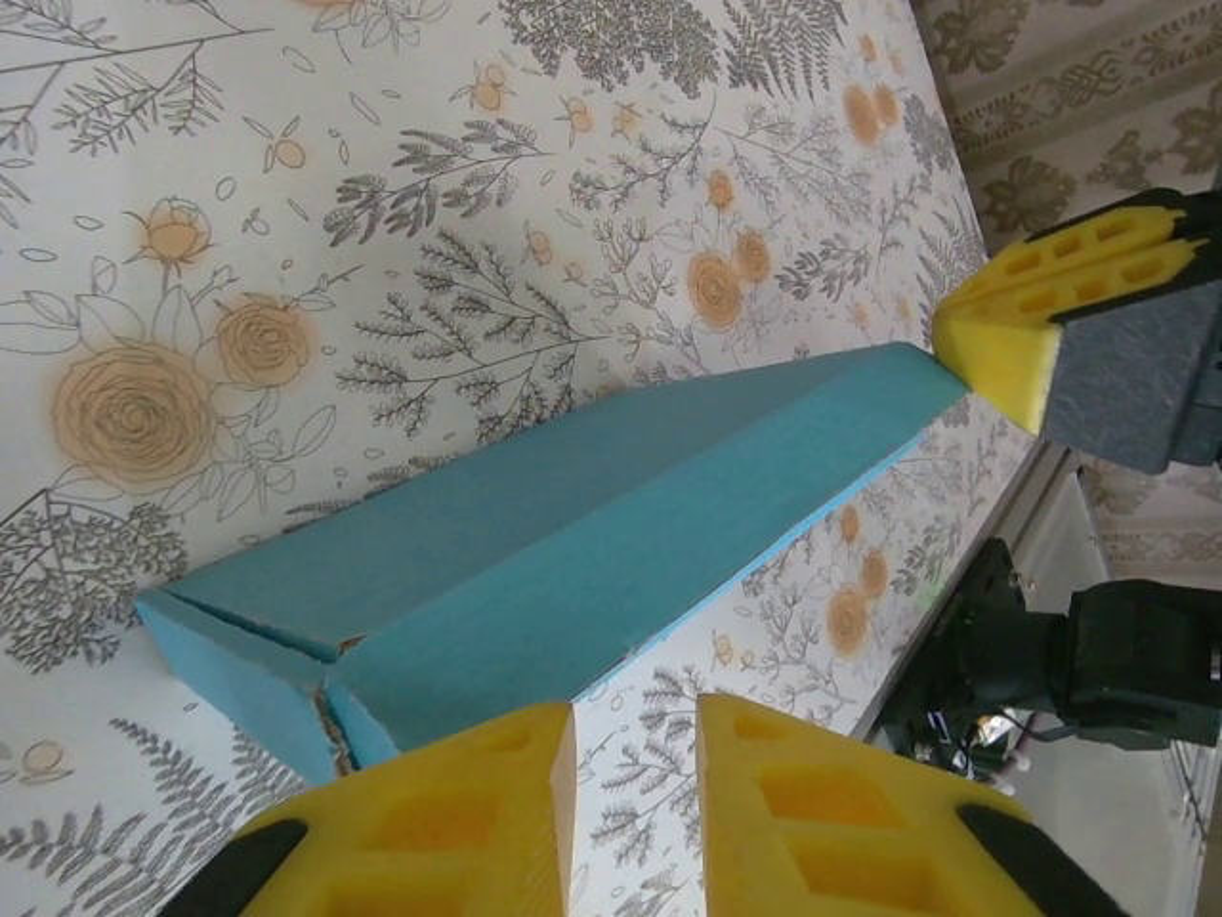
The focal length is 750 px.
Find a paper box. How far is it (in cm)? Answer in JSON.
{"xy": [482, 591], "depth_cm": 13.4}
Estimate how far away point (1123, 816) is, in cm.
69.2
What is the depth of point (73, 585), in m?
0.195
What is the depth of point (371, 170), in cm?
26.1
